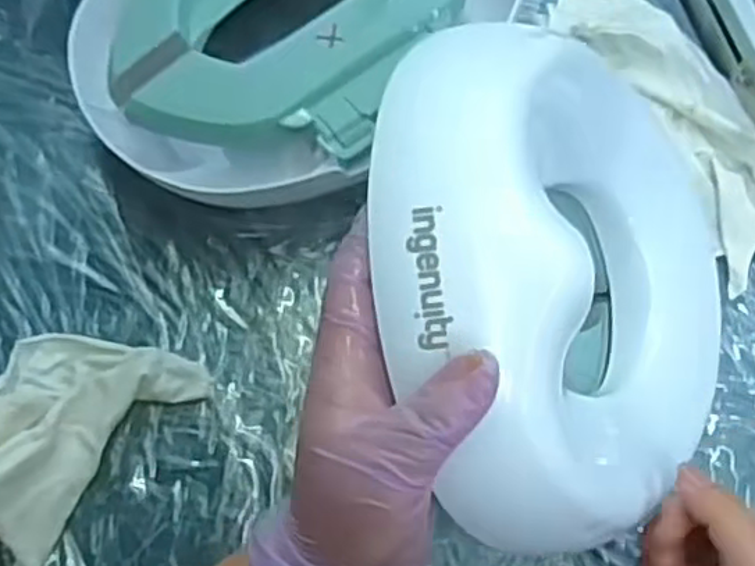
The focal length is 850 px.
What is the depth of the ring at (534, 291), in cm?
39.6
